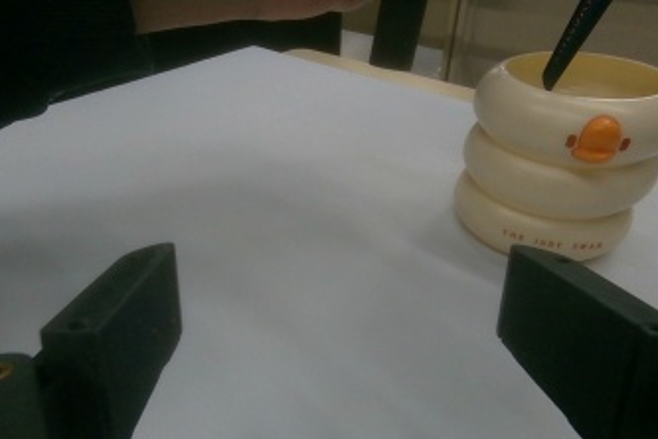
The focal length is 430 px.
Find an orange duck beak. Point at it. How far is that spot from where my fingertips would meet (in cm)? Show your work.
Where the fingertips would meet: pixel (333, 262), depth ~ 11.2 cm
Orange duck beak: pixel (595, 139), depth ~ 20.0 cm
Forward = object depth - fingertip depth = 20.0 - 11.2 = 8.8 cm
Right of the fingertips ~ 13.0 cm
Down from the fingertips ~ -5.2 cm
Straight-line distance = sqrt(forward**2 + right**2 + down**2) = sqrt(8.8**2 + 13.0**2 + (-5.2)**2) = 16.5 cm
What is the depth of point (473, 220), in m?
0.270
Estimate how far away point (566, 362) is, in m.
0.082
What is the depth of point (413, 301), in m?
0.241
